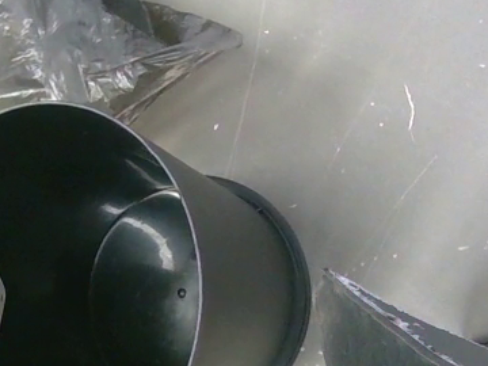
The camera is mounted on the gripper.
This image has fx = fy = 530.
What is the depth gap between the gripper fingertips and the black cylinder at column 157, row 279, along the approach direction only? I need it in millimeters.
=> Something like 205 millimeters.
